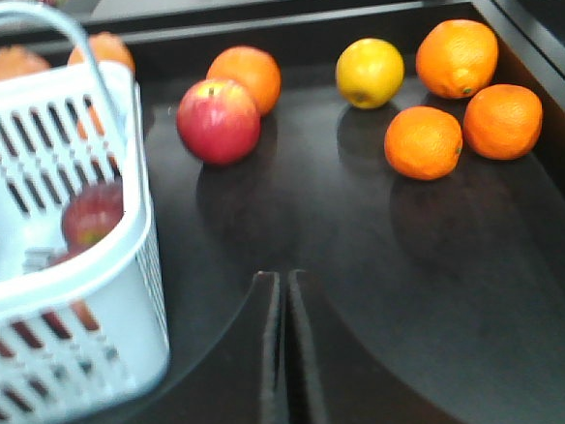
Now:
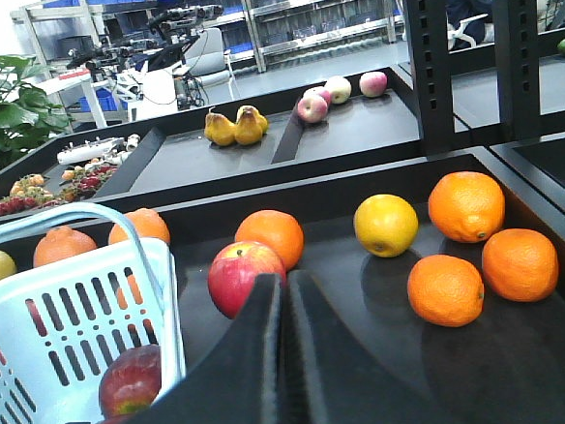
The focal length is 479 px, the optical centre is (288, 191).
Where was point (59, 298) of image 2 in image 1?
[12, 123]
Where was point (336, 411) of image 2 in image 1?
on the gripper
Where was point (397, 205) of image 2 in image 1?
[384, 52]
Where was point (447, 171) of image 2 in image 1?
[443, 19]
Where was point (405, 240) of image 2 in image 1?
[388, 92]
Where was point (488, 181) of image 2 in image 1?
[485, 32]
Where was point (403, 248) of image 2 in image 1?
[385, 100]
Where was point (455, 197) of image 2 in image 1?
[447, 48]
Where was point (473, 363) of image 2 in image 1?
[440, 214]
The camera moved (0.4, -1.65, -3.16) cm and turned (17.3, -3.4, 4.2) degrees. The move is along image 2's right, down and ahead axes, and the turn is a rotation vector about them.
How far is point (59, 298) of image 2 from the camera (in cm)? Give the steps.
Match in image 1: (12, 123)
Lens distortion: small
With the camera's turn undone = (12, 123) rotated by (-17.3, 3.4, -4.2) degrees = (48, 288)
Parallax in x = 48 − 59 = -11 px
Pixels from centre = 48 − 288 = -240 px
Depth = (focal length × move right − pixels from centre × move ahead) ÷ parallax = (479 × 0.4 − (-240) × (-3.16)) ÷ (-11) = (191.6 − 758.4) ÷ (-11) = -566.8 ÷ (-11) = 51.5 cm
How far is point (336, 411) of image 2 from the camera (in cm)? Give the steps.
Match in image 1: it moves with the camera, so can't triangulate
Depth by eye ≈ 6.3 cm
